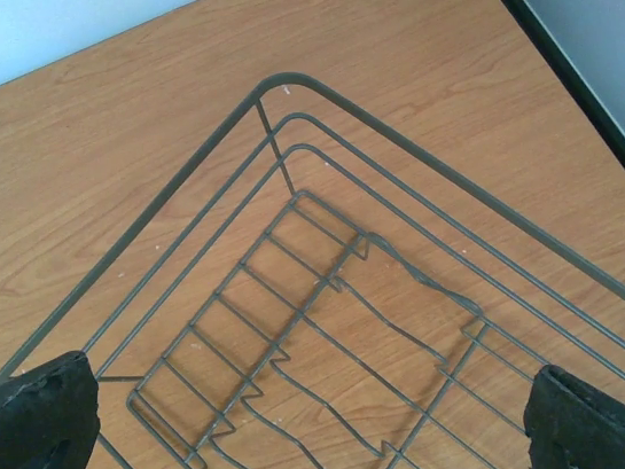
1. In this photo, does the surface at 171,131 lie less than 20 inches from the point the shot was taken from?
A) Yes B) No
A
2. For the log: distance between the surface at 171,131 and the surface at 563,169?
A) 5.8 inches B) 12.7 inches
B
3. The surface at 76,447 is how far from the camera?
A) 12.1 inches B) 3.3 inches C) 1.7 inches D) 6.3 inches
B
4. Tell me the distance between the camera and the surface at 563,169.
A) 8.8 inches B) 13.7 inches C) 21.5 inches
B
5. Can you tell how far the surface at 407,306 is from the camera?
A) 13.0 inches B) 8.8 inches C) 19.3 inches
A
